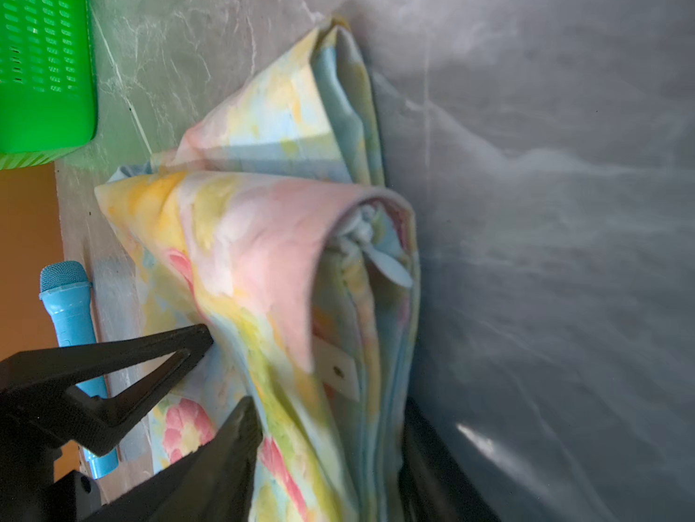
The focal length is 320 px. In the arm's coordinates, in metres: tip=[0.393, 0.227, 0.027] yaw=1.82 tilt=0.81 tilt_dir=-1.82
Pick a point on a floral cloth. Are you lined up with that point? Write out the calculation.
Floral cloth: pixel (278, 257)
Going straight down, the gripper lands at: (328, 414)
Error right in the image ≈ 0.003 m
Error up in the image ≈ 0.048 m
Image right, in the arm's axes = (cos(yaw), sin(yaw)) = (cos(1.82), sin(1.82)) = (-0.247, 0.969)
Image up, in the arm's axes = (-sin(yaw), cos(yaw)) = (-0.969, -0.247)
Move = error right × image right + error up × image up = 0.003 × (-0.247, 0.969) + 0.048 × (-0.969, -0.247) = (-0.047, -0.009) m
New position = tip + move = (0.393, 0.227) + (-0.047, -0.009) = (0.346, 0.218) m
Distance to move = √((-0.047)² + (-0.009)²) = 0.048 m
Lined up (within 0.02 m)? 0.048 ≥ 0.02, so no
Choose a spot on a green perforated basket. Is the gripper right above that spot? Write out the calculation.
Green perforated basket: pixel (7, 19)
Going straight down, the gripper lands at: (328, 414)
Error right in the image ≈ -0.305 m
Error up in the image ≈ 0.191 m
Image right, in the arm's axes = (cos(yaw), sin(yaw)) = (cos(1.82), sin(1.82)) = (-0.247, 0.969)
Image up, in the arm's axes = (-sin(yaw), cos(yaw)) = (-0.969, -0.247)
Move = error right × image right + error up × image up = -0.305 × (-0.247, 0.969) + 0.191 × (-0.969, -0.247) = (-0.110, -0.343) m
New position = tip + move = (0.393, 0.227) + (-0.110, -0.343) = (0.283, -0.116) m
Distance to move = √((-0.110)² + (-0.343)²) = 0.360 m
Lined up (within 0.02 m)? 0.360 ≥ 0.02, so no
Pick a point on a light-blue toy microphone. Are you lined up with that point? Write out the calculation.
Light-blue toy microphone: pixel (63, 277)
Going straight down, the gripper lands at: (328, 414)
Error right in the image ≈ -0.418 m
Error up in the image ≈ -0.028 m (measured in the arm's xy plane; from this camera angle, the point appears above the landing spot)
Image right, in the arm's axes = (cos(yaw), sin(yaw)) = (cos(1.82), sin(1.82)) = (-0.247, 0.969)
Image up, in the arm's axes = (-sin(yaw), cos(yaw)) = (-0.969, -0.247)
Move = error right × image right + error up × image up = -0.418 × (-0.247, 0.969) + (-0.028) × (-0.969, -0.247) = (0.130, -0.398) m
New position = tip + move = (0.393, 0.227) + (0.130, -0.398) = (0.523, -0.171) m
Distance to move = √(0.130² + (-0.398)²) = 0.419 m
Lined up (within 0.02 m)? 0.419 ≥ 0.02, so no
